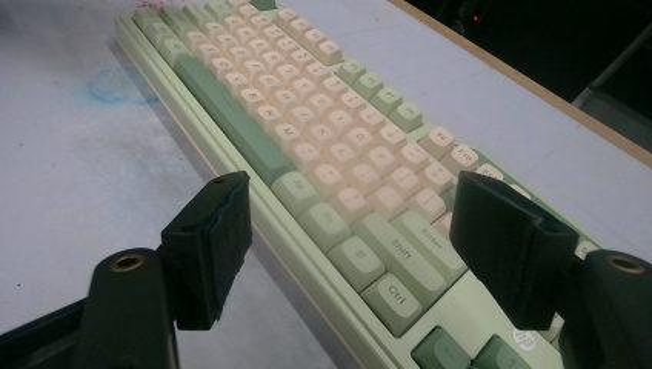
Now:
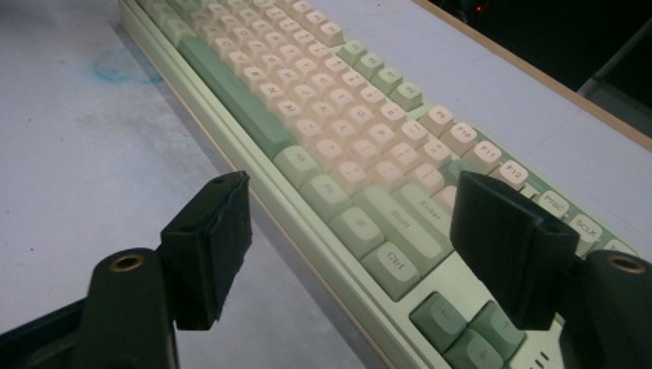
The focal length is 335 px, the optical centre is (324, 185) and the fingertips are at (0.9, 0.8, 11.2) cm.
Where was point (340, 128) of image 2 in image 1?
[339, 152]
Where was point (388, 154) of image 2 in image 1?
[388, 179]
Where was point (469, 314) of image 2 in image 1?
[474, 350]
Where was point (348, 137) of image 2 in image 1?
[347, 162]
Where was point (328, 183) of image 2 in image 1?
[327, 212]
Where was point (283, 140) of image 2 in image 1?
[281, 166]
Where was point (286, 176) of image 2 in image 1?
[284, 203]
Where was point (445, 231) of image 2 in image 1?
[447, 261]
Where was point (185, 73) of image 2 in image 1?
[181, 94]
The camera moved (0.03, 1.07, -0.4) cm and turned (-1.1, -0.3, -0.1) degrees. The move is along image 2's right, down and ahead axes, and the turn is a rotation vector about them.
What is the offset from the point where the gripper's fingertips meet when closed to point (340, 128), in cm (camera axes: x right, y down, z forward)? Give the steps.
Match in image 1: (339, 152)
Lens distortion: small
With the camera's turn undone = (339, 152) rotated by (1.1, 0.3, 0.1) degrees = (341, 146)
Disparity in y = 146 - 128 = 18 px
Pixels from centre = 146 - 185 = -39 px
Depth = (focal length * move down - pixels from centre * move ahead) / disparity = (335 * 1.07 - (-39) * (-0.4)) / 18 = (358.45 - 15.6) / 18 = 342.85 / 18 = 19.0 cm
Right of the camera = (x - centre x) * depth / focal length = (340 - 324) * 19.0 / 335 = 0.9 cm
Down from the camera = (y - centre y) * depth / focal length = (128 - 185) * 19.0 / 335 = -3.2 cm
From the fingertips = (right, down, depth) - fingertips = (0.9, -3.2, 19.0) - (0.9, 0.8, 11.2) = (0.0, -4.0, 7.8) cm
Between the fingers? no
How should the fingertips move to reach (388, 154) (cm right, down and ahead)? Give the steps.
Match in image 1: (388, 179)
Lens distortion: small
With the camera's turn undone = (388, 179) rotated by (1.1, 0.3, 0.1) degrees = (390, 173)
Disparity in y = 173 - 154 = 19 px
Pixels from centre = 173 - 185 = -12 px
Depth = (focal length * move down - pixels from centre * move ahead) / disparity = (335 * 1.07 - (-12) * (-0.4)) / 19 = (358.45 - 4.8) / 19 = 353.65 / 19 = 18.6 cm
Right of the camera = (x - centre x) * depth / focal length = (388 - 324) * 18.6 / 335 = 3.6 cm
Down from the camera = (y - centre y) * depth / focal length = (154 - 185) * 18.6 / 335 = -1.7 cm
From the fingertips = (right, down, depth) - fingertips = (3.6, -1.7, 18.6) - (0.9, 0.8, 11.2) = (2.7, -2.5, 7.4) cm
Between the fingers? no
